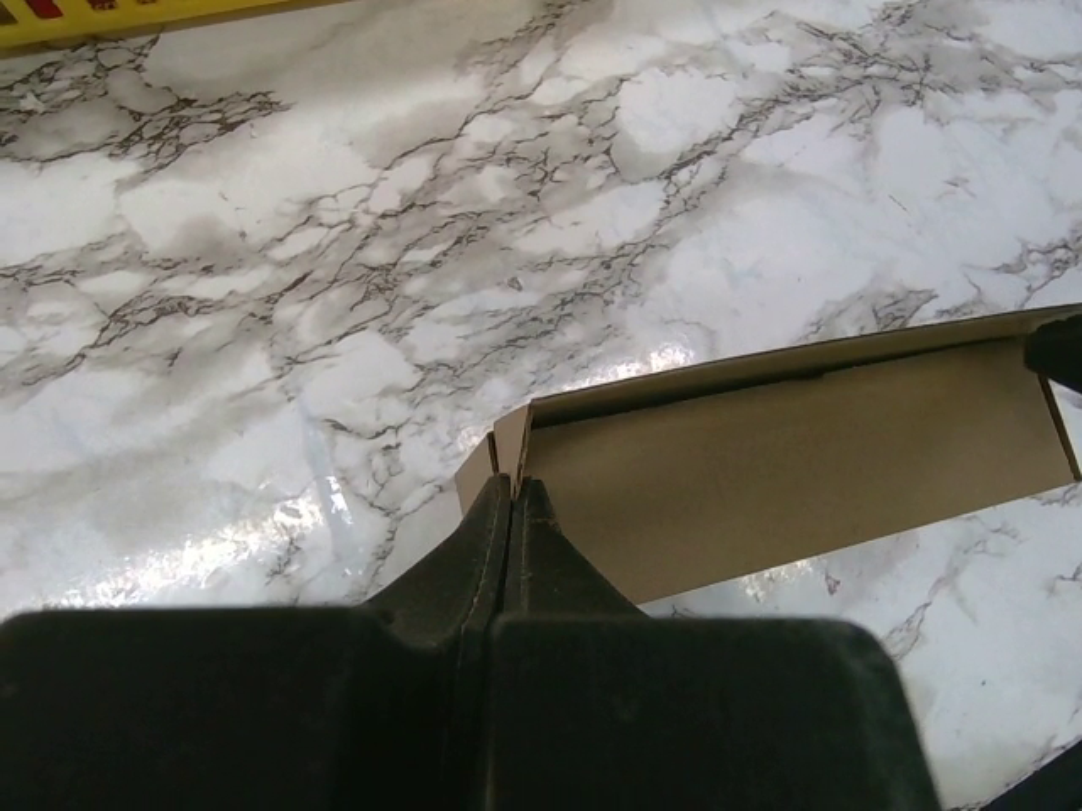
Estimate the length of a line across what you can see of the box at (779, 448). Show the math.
Actual span ~ 5.7 cm
Endpoints: (760, 353), (802, 556)
Span in the image = sqrt((802 - 760)**2 + (556 - 353)**2) = 207 px
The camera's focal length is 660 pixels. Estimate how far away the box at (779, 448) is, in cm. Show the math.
Depth = focal length * actual span / span in the image = 660 * 5.7 / 207 = 18.2 cm
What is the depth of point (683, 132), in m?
0.308
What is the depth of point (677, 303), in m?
0.289
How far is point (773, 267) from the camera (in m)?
0.304
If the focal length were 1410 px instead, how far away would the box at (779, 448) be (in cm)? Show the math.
Depth = focal length * actual span / span in the image = 1410 * 5.7 / 207 = 38.8 cm
